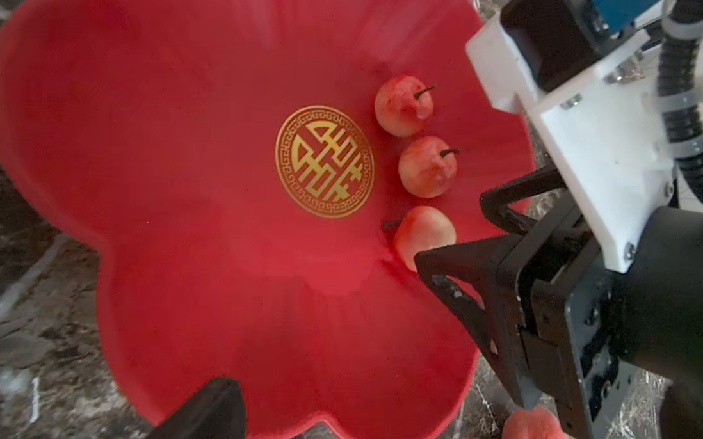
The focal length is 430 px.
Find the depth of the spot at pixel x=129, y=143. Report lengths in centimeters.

17.3 cm

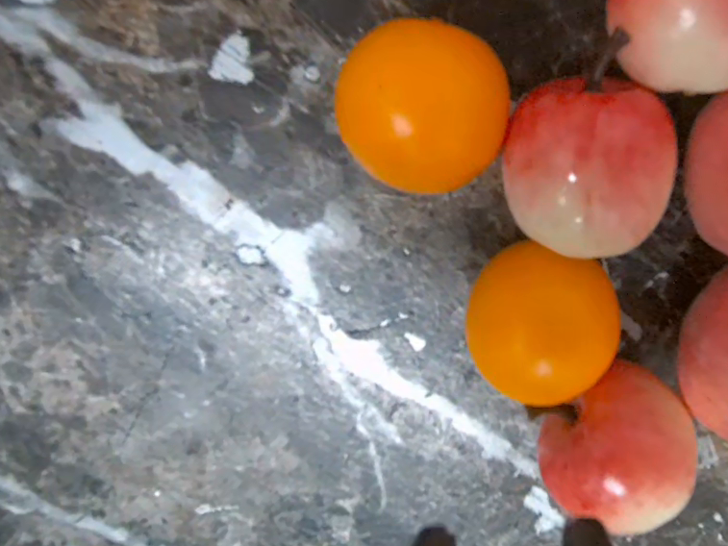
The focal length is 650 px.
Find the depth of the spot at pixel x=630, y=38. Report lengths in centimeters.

10.9 cm

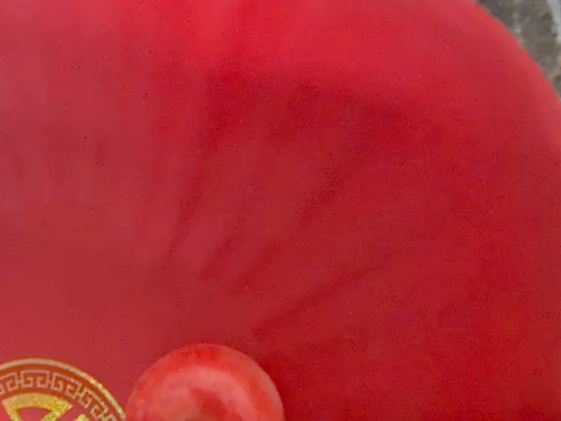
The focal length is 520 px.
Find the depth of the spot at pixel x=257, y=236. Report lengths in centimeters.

12.3 cm

